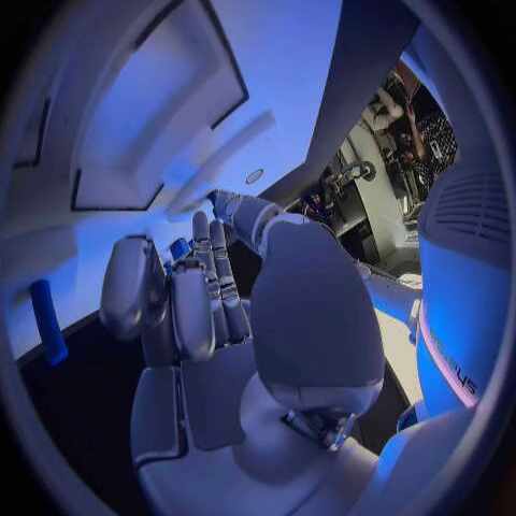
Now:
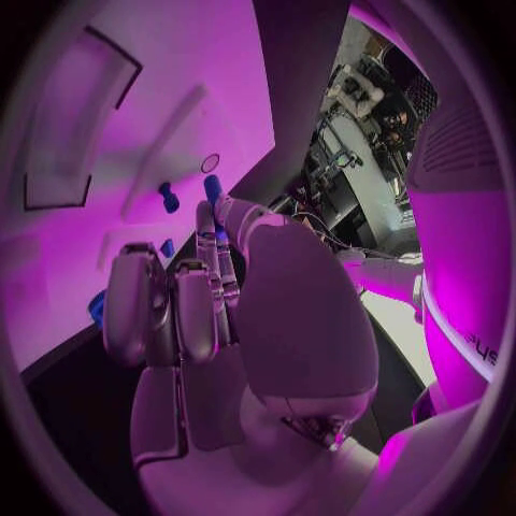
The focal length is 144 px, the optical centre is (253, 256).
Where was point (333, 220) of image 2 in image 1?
[341, 229]
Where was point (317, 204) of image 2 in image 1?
[330, 214]
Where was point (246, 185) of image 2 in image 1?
[272, 192]
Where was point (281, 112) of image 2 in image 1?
[320, 136]
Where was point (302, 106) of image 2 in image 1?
[337, 132]
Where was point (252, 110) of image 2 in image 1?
[300, 135]
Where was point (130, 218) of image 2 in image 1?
[171, 219]
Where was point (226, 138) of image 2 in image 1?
[272, 156]
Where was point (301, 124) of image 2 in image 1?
[331, 145]
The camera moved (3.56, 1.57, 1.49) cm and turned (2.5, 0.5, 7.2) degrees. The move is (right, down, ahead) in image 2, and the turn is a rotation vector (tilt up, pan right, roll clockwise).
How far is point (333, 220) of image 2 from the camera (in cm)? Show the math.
Same point in image 1: (341, 229)
Lens distortion: too large to triangulate
Depth ~ 120.2 cm
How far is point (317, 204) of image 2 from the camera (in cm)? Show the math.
Same point in image 1: (330, 214)
Lens distortion: too large to triangulate
Depth ~ 54.9 cm
